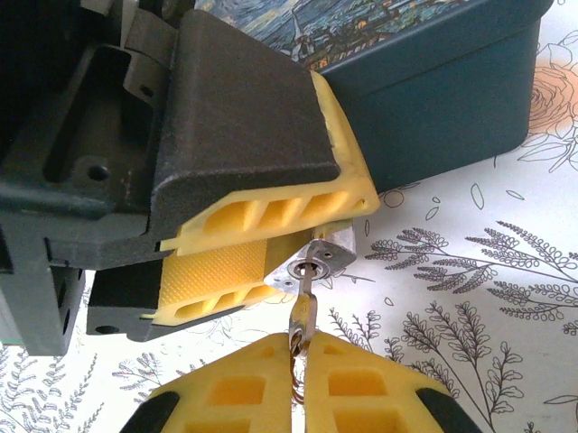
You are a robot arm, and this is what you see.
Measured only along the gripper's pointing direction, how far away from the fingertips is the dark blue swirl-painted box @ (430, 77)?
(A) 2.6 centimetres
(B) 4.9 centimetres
B
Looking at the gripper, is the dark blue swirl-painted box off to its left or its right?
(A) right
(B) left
A
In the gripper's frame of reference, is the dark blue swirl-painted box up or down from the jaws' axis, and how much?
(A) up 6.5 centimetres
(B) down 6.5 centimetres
A
